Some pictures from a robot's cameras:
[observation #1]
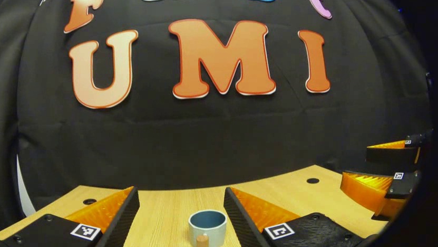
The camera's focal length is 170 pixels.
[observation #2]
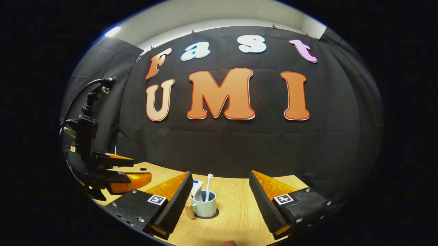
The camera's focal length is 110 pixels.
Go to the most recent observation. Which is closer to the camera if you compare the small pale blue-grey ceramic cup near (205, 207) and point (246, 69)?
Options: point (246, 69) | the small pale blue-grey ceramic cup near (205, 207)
the small pale blue-grey ceramic cup near (205, 207)
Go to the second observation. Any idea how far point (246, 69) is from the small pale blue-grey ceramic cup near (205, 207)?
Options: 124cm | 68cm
68cm
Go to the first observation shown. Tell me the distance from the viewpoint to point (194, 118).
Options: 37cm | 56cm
56cm
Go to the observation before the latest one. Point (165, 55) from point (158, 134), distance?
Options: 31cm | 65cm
31cm
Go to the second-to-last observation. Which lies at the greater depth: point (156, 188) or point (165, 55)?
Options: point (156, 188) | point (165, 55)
point (156, 188)
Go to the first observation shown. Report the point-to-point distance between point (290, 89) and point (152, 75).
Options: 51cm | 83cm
51cm
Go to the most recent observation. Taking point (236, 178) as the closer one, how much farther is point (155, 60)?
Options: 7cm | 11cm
11cm
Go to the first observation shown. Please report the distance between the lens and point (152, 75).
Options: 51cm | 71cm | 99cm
51cm
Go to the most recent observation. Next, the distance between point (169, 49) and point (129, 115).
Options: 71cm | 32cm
71cm
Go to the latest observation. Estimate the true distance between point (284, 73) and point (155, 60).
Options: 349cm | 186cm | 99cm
99cm
